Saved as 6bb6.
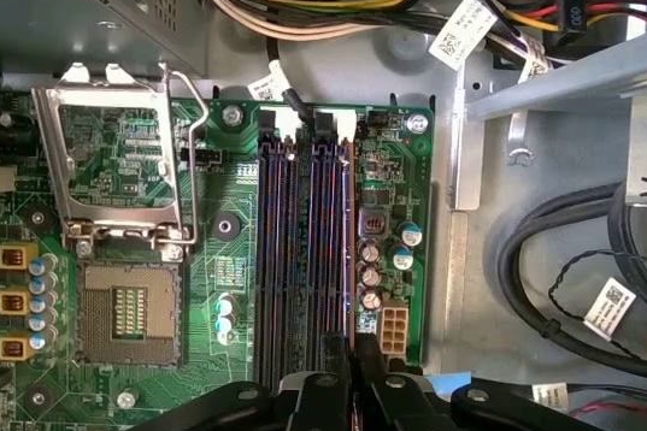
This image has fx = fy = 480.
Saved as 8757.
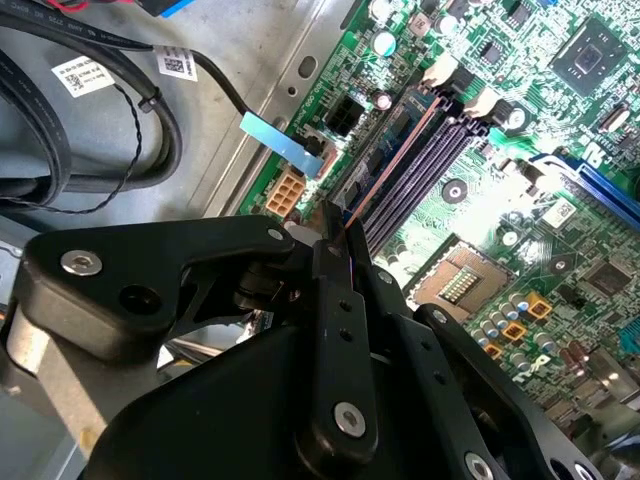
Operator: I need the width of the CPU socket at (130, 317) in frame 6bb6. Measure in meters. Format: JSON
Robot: {"result_m": 0.040}
